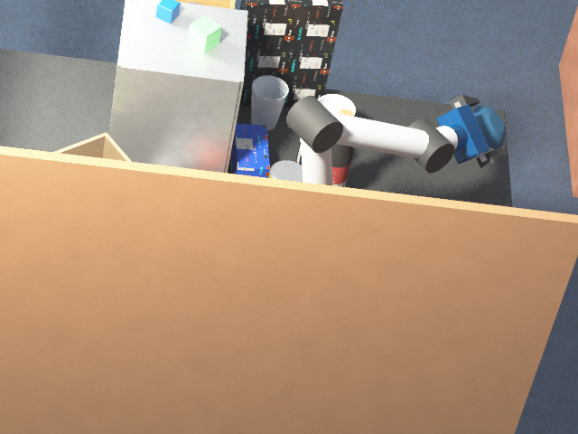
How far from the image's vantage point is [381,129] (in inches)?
157.04

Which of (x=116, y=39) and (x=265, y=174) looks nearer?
(x=265, y=174)

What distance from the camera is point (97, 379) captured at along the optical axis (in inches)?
161.25

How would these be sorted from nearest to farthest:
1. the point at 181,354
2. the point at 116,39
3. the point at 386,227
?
the point at 386,227, the point at 181,354, the point at 116,39

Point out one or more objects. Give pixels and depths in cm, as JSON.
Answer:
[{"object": "block", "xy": [168, 10], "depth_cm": 414.8}, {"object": "bowl", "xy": [490, 126], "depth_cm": 429.9}]

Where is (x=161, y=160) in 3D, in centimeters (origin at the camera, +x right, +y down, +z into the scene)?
(-25.0, -11.1, 423.1)

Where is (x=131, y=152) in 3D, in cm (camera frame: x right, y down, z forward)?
(-30.8, -12.6, 421.7)

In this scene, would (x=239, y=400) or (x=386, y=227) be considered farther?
(x=239, y=400)

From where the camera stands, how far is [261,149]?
169.83 inches

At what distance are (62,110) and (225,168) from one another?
397mm

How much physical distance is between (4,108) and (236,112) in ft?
1.78

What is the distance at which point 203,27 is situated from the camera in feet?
13.48

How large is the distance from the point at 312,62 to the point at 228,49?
0.34 m

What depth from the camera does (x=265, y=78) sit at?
14.575 feet

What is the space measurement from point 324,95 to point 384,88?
162.3 centimetres

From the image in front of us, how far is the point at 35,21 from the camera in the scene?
236.42 inches

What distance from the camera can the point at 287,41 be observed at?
439.3cm

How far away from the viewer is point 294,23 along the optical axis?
4362mm
